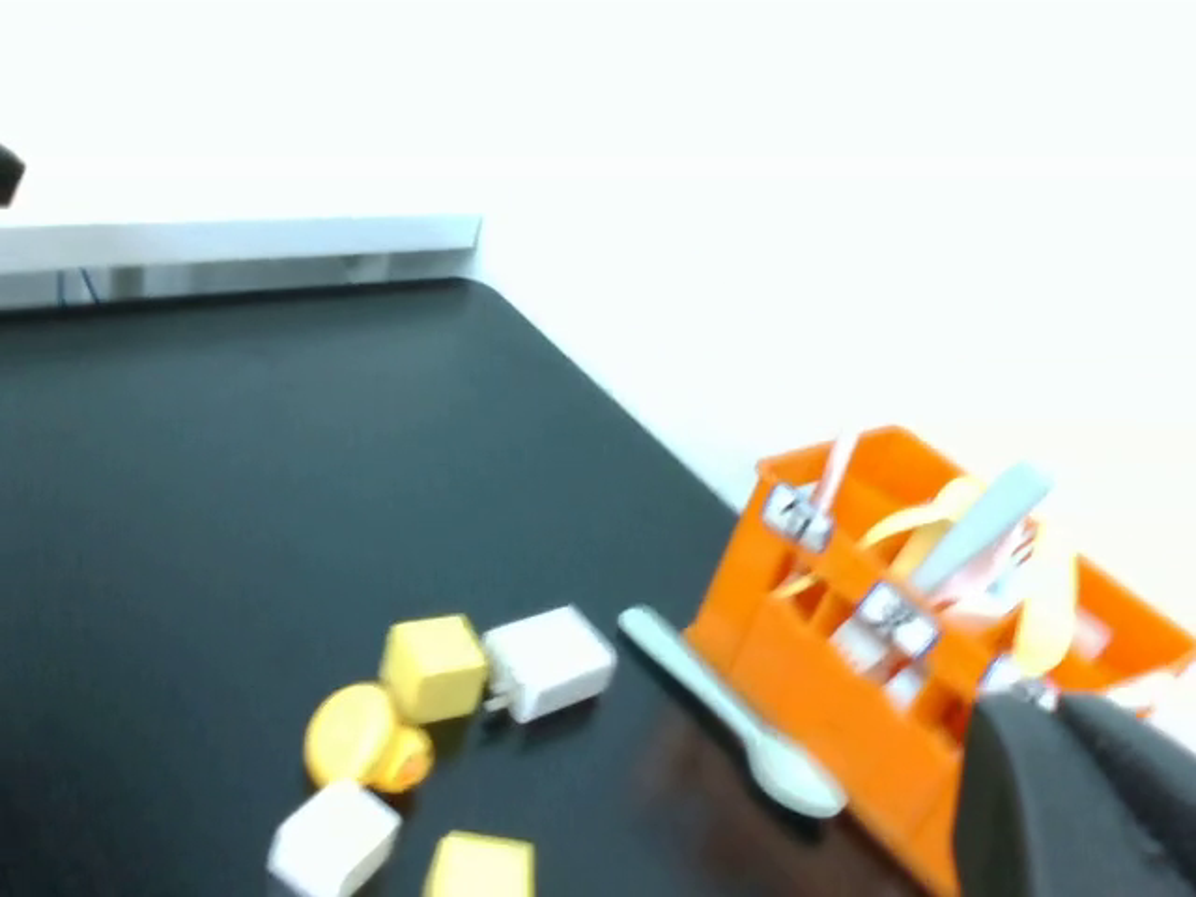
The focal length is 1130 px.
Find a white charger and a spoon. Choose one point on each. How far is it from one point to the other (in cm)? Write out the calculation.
White charger: pixel (550, 658), depth: about 57.2 cm
Spoon: pixel (787, 774), depth: about 58.6 cm
Gap across the image: about 13.6 cm
Depth gap = 58.6 - 57.2 = 1.4 cm
Distance = sqrt(gap across the image^2 + depth gap^2) = sqrt(13.6^2 + 1.4^2) = 13.7 cm
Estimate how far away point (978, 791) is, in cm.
11.2
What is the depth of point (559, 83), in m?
0.91
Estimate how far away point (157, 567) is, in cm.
58.0
